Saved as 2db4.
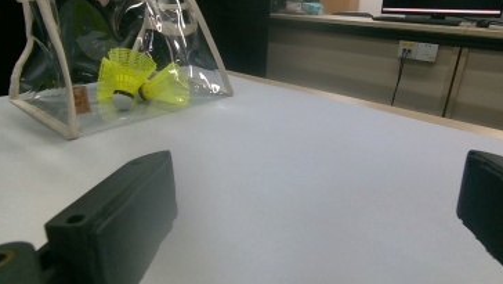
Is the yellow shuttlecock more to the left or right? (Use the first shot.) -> left
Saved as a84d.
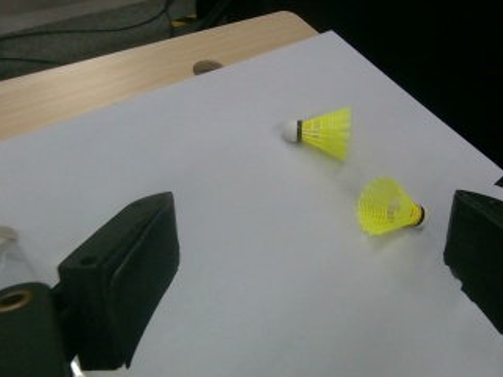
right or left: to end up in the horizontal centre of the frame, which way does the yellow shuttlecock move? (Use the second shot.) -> left
